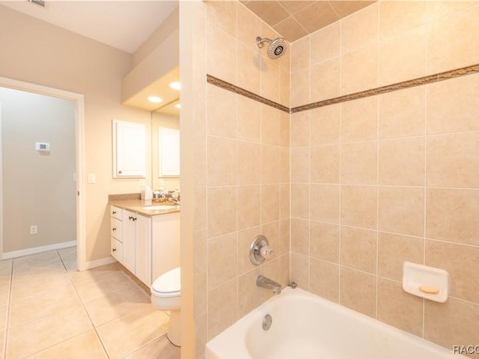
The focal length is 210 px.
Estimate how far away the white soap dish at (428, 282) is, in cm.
104.1
